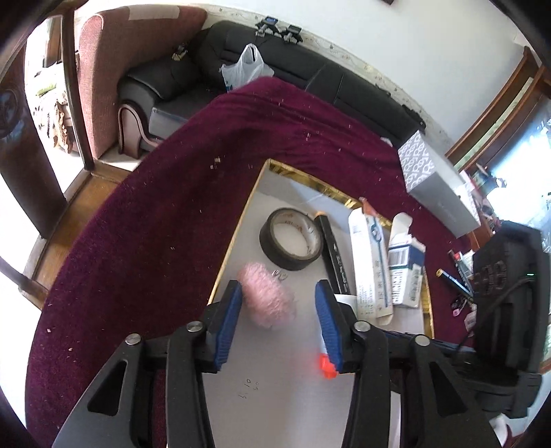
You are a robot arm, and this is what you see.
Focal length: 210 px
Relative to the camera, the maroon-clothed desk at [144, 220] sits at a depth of 5.8 inches.
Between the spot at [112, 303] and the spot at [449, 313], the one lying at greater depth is the spot at [449, 313].
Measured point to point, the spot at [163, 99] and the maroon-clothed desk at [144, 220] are 40.1 inches apart.
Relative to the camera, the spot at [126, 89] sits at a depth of 26.8 inches.
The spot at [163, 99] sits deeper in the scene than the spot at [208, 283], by 24.9 inches.
